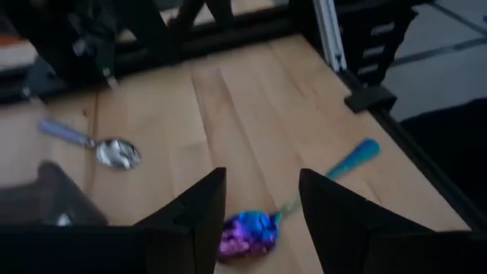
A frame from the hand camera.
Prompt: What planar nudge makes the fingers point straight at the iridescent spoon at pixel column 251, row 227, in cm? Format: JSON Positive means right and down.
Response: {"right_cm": -0.5, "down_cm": 8.1}

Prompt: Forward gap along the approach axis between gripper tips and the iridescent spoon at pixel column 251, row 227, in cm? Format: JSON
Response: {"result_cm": 6.8}

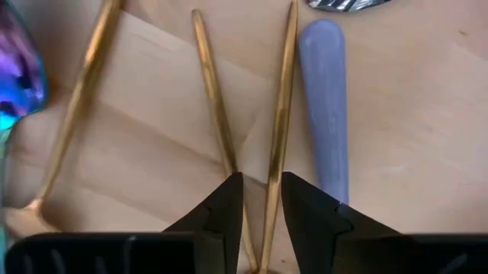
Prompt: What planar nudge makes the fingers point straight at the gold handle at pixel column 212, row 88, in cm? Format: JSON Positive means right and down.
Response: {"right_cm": -2.4, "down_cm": -3.8}

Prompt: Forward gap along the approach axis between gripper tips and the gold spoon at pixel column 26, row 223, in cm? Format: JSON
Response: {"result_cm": 1.0}

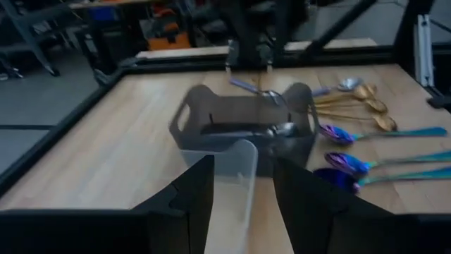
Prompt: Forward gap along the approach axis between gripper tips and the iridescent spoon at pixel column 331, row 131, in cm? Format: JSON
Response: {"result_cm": 23.4}

